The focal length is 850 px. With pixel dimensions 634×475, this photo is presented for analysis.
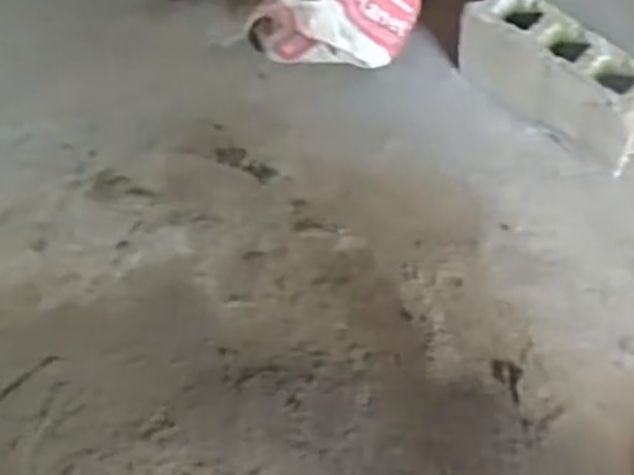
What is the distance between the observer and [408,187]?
1569 mm

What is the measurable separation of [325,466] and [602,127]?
0.732 metres

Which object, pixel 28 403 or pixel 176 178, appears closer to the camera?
pixel 28 403

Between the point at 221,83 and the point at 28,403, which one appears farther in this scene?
the point at 221,83

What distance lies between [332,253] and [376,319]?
147mm

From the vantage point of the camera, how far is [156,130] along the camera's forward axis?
169.2 centimetres

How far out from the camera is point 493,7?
1516 mm

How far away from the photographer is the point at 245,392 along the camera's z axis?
1.398 m

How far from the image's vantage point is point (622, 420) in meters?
1.297

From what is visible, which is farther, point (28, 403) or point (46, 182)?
point (46, 182)

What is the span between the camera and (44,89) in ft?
5.906

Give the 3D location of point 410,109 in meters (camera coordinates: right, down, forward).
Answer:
(0.182, -0.248, 1.629)

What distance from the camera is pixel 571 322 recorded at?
1.404m

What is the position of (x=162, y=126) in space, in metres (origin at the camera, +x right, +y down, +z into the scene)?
(-0.294, -0.217, 1.697)

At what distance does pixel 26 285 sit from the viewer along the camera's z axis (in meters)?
1.554

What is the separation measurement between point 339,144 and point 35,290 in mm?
585

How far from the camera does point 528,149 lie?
156.9 centimetres

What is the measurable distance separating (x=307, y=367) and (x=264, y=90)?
0.568 metres

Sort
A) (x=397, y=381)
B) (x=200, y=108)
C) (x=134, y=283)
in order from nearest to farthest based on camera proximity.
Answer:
(x=397, y=381) < (x=134, y=283) < (x=200, y=108)

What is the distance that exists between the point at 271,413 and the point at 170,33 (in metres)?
0.869

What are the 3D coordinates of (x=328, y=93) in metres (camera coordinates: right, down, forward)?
(0.023, -0.281, 1.655)

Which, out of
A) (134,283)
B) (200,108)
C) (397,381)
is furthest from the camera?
(200,108)

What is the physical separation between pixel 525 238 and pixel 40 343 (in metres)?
0.836
